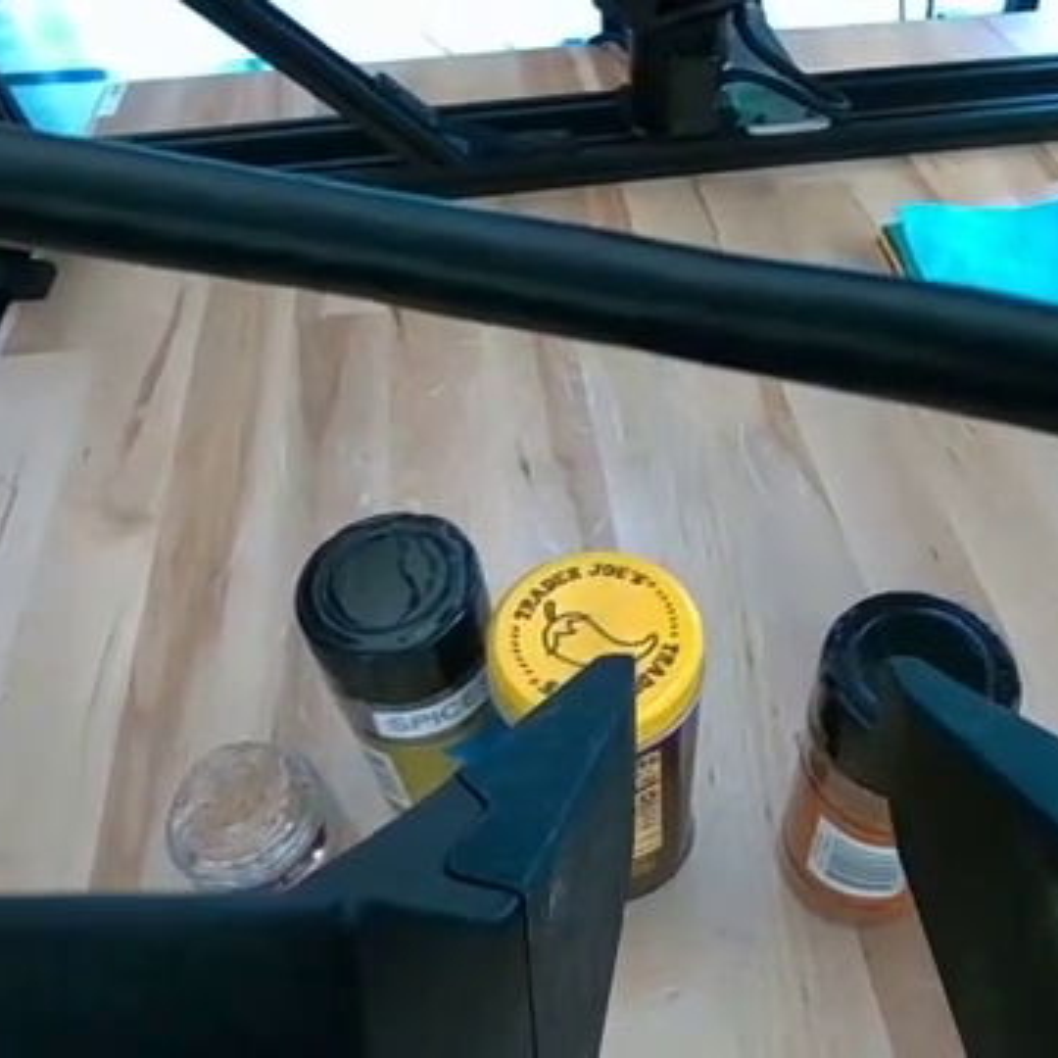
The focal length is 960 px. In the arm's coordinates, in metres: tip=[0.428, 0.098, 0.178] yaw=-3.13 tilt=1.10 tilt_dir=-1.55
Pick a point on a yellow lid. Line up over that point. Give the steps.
Yellow lid: pixel (601, 603)
Spot straight below the gripper: below the picture
Gap right in the picture ≈ -0.028 m
Gap up in the picture ≈ 0.075 m
Picture right, in the arm's axes = (cos(yaw), sin(yaw)) = (cos(-3.13), sin(-3.13)) = (-1.000, -0.012)
Picture up, in the arm's axes = (-sin(yaw), cos(yaw)) = (0.012, -1.000)
Move = gap right × picture right + gap up × picture up = -0.028 × (-1.000, -0.012) + 0.075 × (0.012, -1.000) = (0.029, -0.075) m
Target = tip + move = (0.428, 0.098) + (0.029, -0.075) = (0.457, 0.023) m
Distance to move = √(0.029² + (-0.075)²) = 0.080 m
Lined up before moving (within 0.02 m)? 0.080 ≥ 0.02, so no
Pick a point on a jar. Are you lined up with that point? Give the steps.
Jar: pixel (392, 586)
Spot straight below the gripper: below the picture
Gap right in the picture ≈ -0.077 m
Gap up in the picture ≈ 0.082 m
Picture right, in the arm's axes = (cos(yaw), sin(yaw)) = (cos(-3.13), sin(-3.13)) = (-1.000, -0.012)
Picture up, in the arm's axes = (-sin(yaw), cos(yaw)) = (0.012, -1.000)
Move = gap right × picture right + gap up × picture up = -0.077 × (-1.000, -0.012) + 0.082 × (0.012, -1.000) = (0.078, -0.081) m
Target = tip + move = (0.428, 0.098) + (0.078, -0.081) = (0.506, 0.017) m
Distance to move = √(0.078² + (-0.081)²) = 0.112 m
Lined up (within 0.02 m)? 0.112 ≥ 0.02, so no
